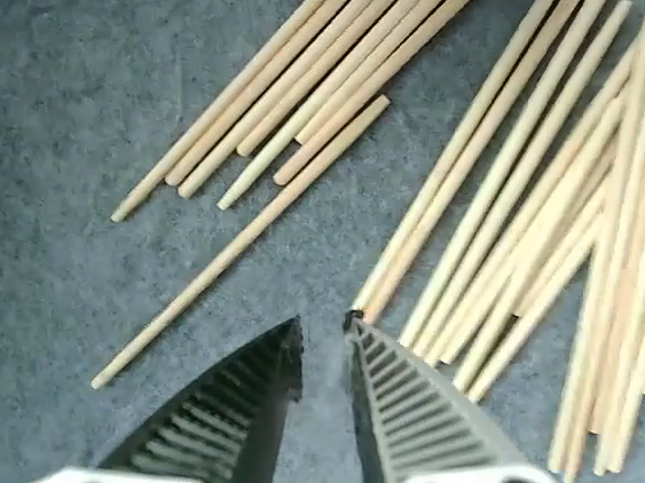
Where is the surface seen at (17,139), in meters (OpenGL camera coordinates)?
(-0.137, 0.046, -0.235)

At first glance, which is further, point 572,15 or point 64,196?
point 64,196

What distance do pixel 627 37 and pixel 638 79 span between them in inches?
0.66

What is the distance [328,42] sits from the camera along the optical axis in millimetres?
196

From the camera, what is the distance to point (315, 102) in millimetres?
202

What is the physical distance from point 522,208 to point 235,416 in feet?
0.481

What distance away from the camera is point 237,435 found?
9.0 centimetres

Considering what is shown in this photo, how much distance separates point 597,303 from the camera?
201mm

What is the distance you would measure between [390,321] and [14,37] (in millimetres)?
202

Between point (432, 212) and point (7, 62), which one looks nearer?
point (432, 212)

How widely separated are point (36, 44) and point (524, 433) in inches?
10.52

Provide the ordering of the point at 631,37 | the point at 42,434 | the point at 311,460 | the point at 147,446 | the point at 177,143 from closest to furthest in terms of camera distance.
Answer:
1. the point at 147,446
2. the point at 631,37
3. the point at 177,143
4. the point at 311,460
5. the point at 42,434

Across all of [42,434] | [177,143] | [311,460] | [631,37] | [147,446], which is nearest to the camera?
[147,446]

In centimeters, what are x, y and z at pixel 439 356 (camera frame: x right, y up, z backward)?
(5.0, -4.9, -22.0)

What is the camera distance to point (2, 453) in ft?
0.940

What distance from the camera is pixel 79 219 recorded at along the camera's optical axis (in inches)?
9.42

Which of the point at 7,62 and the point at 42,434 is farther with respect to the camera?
the point at 42,434

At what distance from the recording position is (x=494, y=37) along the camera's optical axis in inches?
7.44

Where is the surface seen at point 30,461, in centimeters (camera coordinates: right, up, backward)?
(-16.0, -12.1, -28.4)

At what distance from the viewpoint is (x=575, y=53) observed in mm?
185

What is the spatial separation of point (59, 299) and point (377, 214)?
0.526 feet

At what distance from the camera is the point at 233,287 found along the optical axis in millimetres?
233
